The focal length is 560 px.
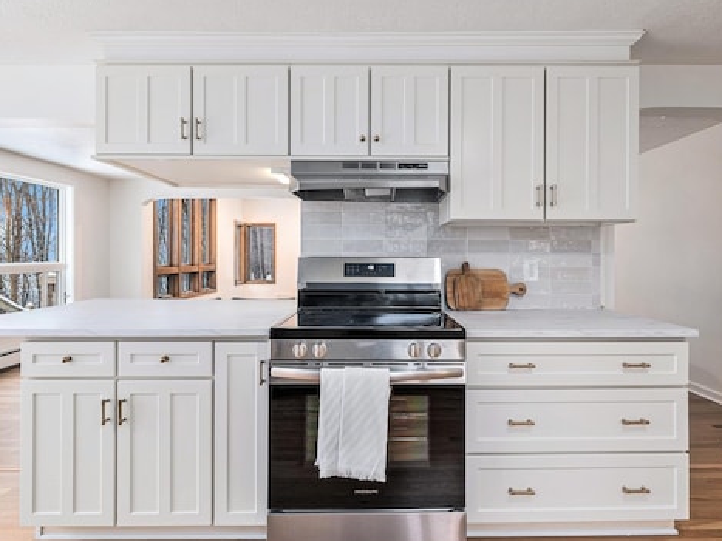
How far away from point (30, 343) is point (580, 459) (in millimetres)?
2242

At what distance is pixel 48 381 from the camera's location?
230cm

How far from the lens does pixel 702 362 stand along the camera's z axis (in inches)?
177

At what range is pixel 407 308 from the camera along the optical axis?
105 inches

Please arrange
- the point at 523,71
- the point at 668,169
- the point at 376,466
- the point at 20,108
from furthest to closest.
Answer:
the point at 668,169, the point at 20,108, the point at 523,71, the point at 376,466

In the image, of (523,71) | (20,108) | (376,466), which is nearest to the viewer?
(376,466)

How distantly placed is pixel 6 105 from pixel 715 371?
5.21m

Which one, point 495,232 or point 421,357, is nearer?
point 421,357

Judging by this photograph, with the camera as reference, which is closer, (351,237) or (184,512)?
(184,512)

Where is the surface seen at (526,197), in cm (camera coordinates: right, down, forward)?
(78, -35, 257)

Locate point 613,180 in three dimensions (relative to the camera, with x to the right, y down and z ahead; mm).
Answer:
(1187, -426, 2544)

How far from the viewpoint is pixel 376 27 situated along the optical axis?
2492mm

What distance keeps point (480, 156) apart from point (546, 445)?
130 centimetres

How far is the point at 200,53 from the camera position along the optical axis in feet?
8.68

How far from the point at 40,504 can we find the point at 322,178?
1.75 metres

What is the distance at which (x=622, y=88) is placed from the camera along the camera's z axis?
8.21 feet

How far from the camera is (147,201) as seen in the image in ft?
26.1

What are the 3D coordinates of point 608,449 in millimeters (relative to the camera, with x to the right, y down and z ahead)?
(1009, 726, 2246)

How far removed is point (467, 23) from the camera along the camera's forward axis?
244 cm

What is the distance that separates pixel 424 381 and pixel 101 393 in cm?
127

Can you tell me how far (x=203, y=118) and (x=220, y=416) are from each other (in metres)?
1.33

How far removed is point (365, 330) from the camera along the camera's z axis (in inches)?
84.7
